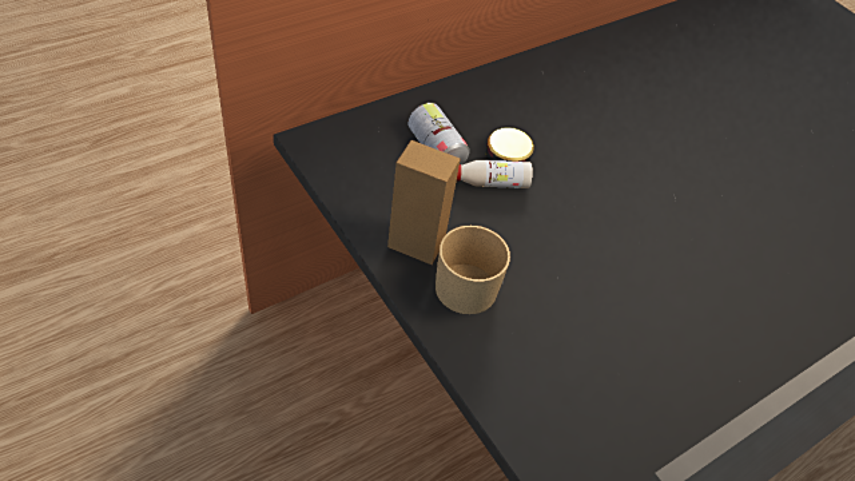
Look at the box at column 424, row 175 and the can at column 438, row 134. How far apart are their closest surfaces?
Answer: ~134 millimetres
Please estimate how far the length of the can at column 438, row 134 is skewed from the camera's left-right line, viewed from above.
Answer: ~62 degrees
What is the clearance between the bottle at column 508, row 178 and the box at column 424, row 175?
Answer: ~122 millimetres
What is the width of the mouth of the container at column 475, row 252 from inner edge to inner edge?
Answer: ~100 millimetres
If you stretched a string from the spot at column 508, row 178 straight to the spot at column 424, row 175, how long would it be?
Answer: ~278 millimetres
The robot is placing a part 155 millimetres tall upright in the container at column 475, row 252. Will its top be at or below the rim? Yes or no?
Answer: no
